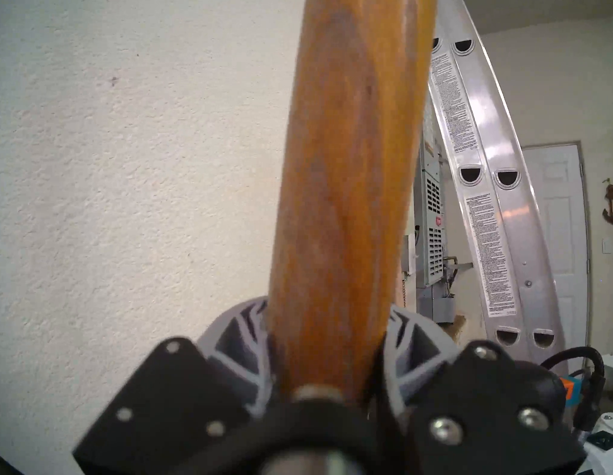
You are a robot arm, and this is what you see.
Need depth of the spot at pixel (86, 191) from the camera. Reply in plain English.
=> Around 222 mm.
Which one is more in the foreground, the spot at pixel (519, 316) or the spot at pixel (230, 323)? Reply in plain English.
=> Looks like the spot at pixel (230, 323).
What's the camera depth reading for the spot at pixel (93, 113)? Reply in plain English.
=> About 220 mm.
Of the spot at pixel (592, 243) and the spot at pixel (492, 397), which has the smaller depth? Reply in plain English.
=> The closer one is the spot at pixel (492, 397).
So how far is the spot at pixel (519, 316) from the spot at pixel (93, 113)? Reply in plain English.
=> roughly 656 mm
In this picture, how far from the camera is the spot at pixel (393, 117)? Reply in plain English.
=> 73 mm, roughly.
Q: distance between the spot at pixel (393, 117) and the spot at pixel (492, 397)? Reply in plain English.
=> roughly 73 mm
